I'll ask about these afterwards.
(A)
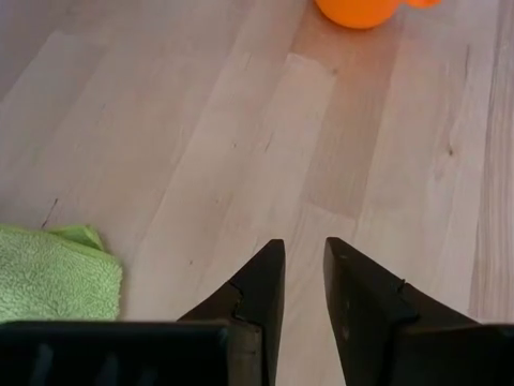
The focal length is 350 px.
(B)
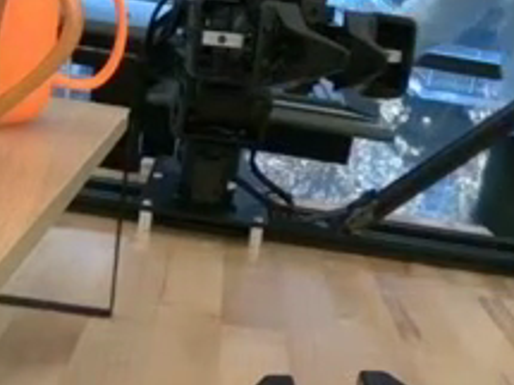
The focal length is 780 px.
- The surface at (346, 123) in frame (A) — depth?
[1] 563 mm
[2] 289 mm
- 2
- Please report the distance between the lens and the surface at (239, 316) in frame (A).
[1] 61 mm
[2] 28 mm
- 1
